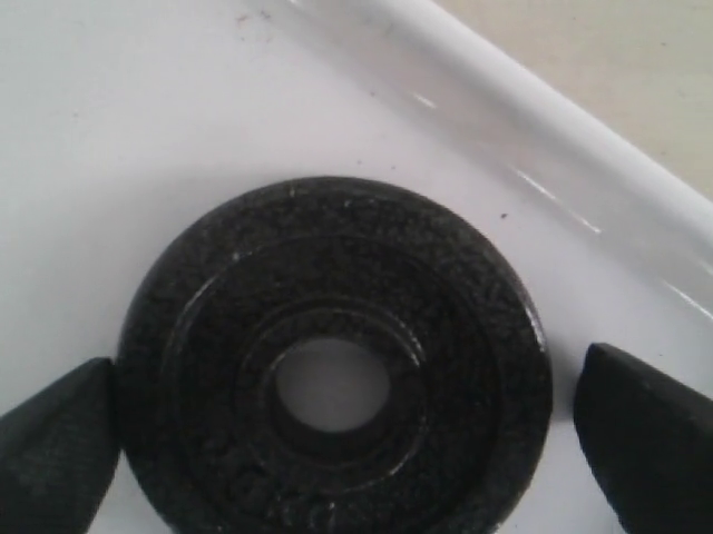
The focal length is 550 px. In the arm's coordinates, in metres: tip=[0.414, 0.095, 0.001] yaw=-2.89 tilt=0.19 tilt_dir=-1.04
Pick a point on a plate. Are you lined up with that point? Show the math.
Plate: pixel (467, 334)
Spot straight below the gripper: (361, 390)
Gap right in the picture ≈ 0.023 m
Gap up in the picture ≈ 0.016 m
Picture right, in the arm's axes = (cos(yaw), sin(yaw)) = (cos(-2.89), sin(-2.89)) = (-0.969, -0.249)
Picture up, in the arm's axes = (-sin(yaw), cos(yaw)) = (0.249, -0.969)
Move = gap right × picture right + gap up × picture up = 0.023 × (-0.969, -0.249) + 0.016 × (0.249, -0.969) = (-0.018, -0.021) m
Target = tip + move = (0.414, 0.095) + (-0.018, -0.021) = (0.396, 0.074) m
Length of the move = √((-0.018)² + (-0.021)²) = 0.028 m
Lined up (within 0.02 m)? 0.028 ≥ 0.02, so no
